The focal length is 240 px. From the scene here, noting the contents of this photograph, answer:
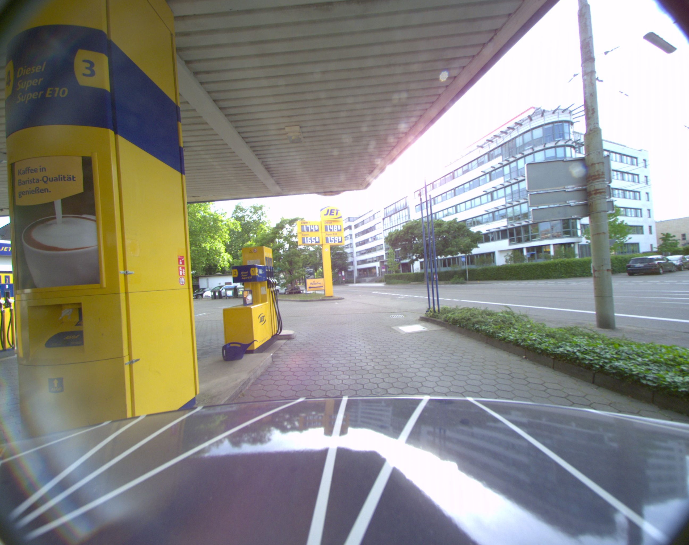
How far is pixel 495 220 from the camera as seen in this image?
122ft

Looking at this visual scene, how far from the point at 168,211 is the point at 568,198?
28.0 ft

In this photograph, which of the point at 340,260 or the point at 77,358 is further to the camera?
the point at 340,260

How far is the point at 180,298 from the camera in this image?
2.65 metres

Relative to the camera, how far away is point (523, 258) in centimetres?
3119

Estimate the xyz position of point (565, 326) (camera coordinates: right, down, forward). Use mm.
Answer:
(6475, 1492, 7128)

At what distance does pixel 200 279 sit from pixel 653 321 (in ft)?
136

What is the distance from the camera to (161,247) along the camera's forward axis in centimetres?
245

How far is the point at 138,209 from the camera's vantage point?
220cm

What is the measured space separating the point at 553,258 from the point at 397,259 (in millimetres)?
33158

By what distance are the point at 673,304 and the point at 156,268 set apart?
15950mm

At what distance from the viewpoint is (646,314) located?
7.92 metres

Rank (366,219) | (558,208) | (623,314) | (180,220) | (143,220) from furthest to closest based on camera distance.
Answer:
(366,219)
(623,314)
(558,208)
(180,220)
(143,220)

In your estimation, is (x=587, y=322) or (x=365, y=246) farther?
(x=365, y=246)

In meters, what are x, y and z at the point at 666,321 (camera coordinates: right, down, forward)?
(9.37, 1.34, 7.08)

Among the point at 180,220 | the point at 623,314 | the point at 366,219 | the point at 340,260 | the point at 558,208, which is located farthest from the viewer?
the point at 366,219

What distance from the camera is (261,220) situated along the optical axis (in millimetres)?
59494

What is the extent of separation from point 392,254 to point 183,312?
168 ft

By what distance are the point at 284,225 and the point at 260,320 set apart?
22.0 m

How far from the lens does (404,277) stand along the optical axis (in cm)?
4606

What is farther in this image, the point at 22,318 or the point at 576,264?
the point at 576,264

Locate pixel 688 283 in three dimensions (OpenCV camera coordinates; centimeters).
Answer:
(2098, 48, 1483)

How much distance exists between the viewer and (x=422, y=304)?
1506cm
